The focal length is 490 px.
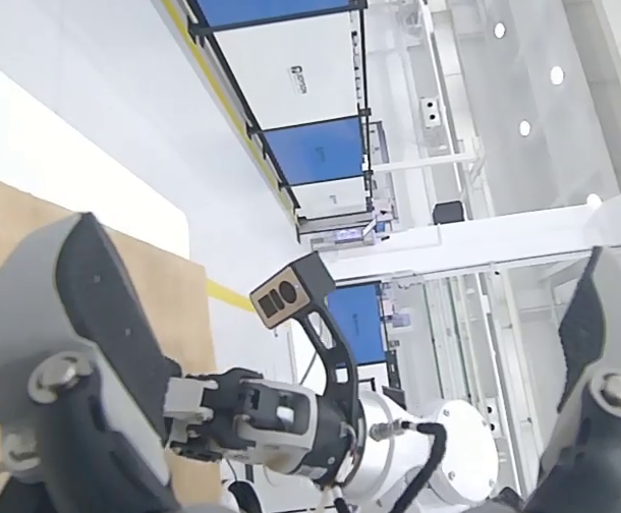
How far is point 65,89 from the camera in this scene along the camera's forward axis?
5.536ft

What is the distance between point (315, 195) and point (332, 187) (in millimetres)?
262

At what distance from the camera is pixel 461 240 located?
5.37 meters

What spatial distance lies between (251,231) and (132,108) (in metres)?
2.07

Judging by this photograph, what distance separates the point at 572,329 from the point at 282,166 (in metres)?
5.11

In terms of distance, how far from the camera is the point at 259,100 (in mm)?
3914

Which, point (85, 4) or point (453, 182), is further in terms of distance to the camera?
point (453, 182)

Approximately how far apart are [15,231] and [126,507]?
0.20 m

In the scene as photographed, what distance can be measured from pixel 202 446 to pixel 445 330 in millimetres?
6693

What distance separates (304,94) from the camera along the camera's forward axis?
3905mm

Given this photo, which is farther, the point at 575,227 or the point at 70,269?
the point at 575,227

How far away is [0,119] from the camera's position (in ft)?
1.48

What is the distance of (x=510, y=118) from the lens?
6091mm

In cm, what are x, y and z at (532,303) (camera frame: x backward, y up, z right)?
(-644.4, -65.1, 302.3)

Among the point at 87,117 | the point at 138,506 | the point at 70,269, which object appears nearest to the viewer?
the point at 138,506

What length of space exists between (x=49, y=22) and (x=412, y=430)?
6.011 ft

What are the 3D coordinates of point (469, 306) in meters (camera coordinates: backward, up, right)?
(-6.678, -0.705, 2.221)

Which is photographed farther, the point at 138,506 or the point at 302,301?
the point at 302,301

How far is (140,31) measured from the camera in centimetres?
235.7

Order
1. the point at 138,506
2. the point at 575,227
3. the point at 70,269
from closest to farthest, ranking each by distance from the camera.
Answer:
the point at 138,506
the point at 70,269
the point at 575,227

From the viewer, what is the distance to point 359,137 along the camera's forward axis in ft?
15.58

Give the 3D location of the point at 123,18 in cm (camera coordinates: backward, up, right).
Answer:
(-218.2, 107.8, -85.0)

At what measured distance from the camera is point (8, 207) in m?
0.23
